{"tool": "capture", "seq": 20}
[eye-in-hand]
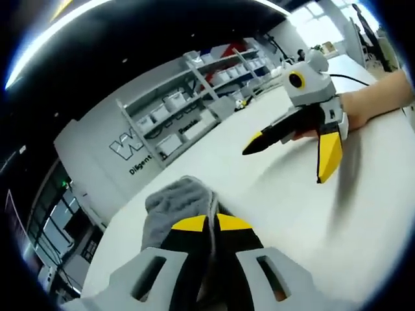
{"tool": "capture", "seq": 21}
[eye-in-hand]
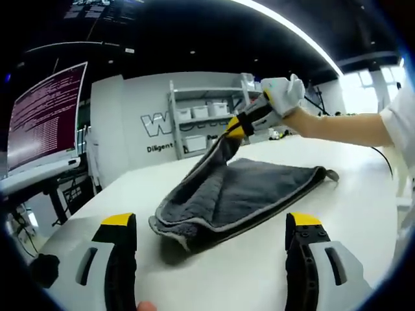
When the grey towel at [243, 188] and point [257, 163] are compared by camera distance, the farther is point [257, 163].
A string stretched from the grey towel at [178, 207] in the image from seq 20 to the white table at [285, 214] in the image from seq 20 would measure 19.3 centimetres.
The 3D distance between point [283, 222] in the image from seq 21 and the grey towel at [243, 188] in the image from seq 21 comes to 11.3 centimetres.
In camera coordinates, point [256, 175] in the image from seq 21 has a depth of 30.8 centimetres.
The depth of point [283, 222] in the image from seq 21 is 13.8 centimetres.
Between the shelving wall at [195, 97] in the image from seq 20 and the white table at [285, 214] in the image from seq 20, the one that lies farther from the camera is the shelving wall.
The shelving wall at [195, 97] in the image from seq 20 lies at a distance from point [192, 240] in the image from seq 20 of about 252.5 centimetres.
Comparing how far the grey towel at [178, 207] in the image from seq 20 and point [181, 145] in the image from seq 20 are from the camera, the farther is point [181, 145] in the image from seq 20.
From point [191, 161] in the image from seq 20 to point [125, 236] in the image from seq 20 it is 45.5 centimetres.
